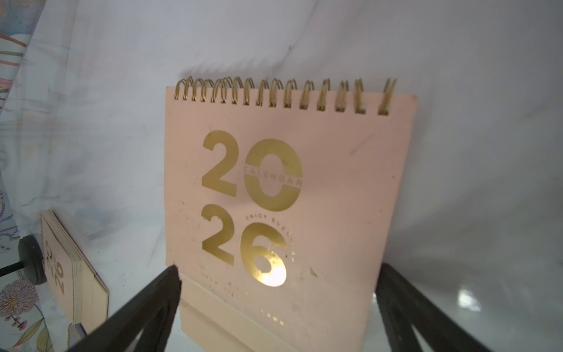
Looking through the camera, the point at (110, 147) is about twenty-one centimetres away.
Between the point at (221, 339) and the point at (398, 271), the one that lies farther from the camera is the point at (221, 339).
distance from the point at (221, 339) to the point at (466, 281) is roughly sixteen centimetres
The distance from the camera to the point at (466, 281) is eight centimetres.
